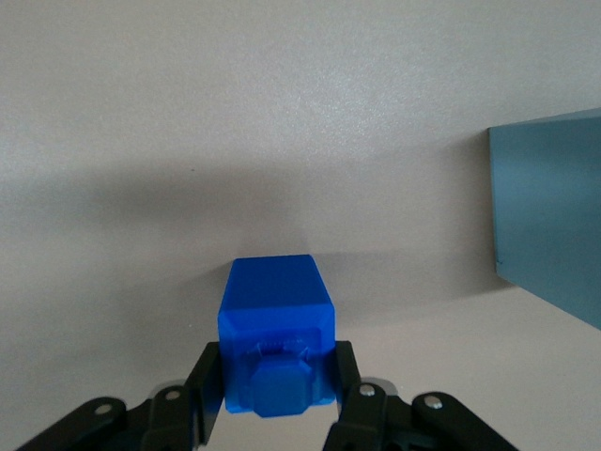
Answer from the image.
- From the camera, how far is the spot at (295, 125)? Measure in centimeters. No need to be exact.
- 19 cm
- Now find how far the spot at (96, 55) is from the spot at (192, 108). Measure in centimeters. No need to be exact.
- 5 cm
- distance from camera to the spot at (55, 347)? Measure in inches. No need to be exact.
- 8 in
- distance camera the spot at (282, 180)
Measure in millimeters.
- 196 mm
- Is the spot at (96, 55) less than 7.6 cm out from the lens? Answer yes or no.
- no
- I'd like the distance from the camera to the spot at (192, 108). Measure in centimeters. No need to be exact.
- 18 cm
